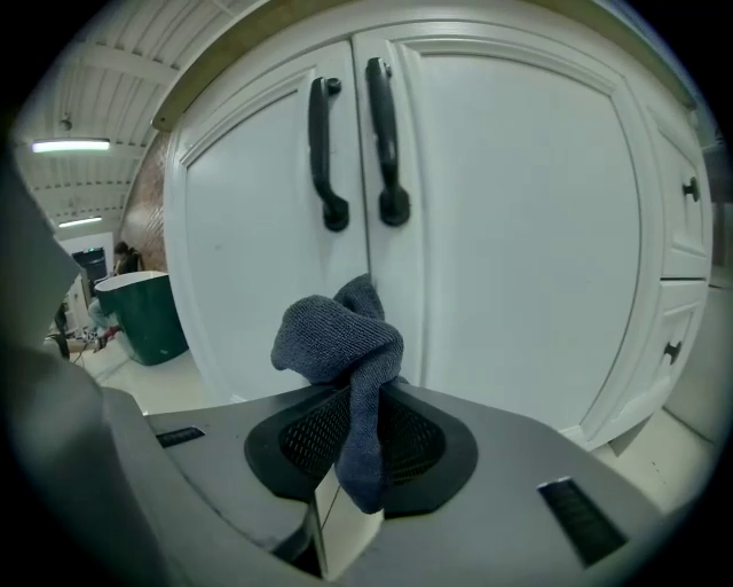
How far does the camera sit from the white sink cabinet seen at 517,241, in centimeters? 8.3 centimeters.
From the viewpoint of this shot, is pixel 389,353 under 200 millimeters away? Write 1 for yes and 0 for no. 1
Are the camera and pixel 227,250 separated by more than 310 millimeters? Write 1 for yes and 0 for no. 0
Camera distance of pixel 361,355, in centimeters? Its depth is about 9.1 centimeters.
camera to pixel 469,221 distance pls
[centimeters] I'd say 8.9 centimeters.
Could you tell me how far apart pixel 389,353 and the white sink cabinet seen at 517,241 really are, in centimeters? Looks like 10.4 centimeters.
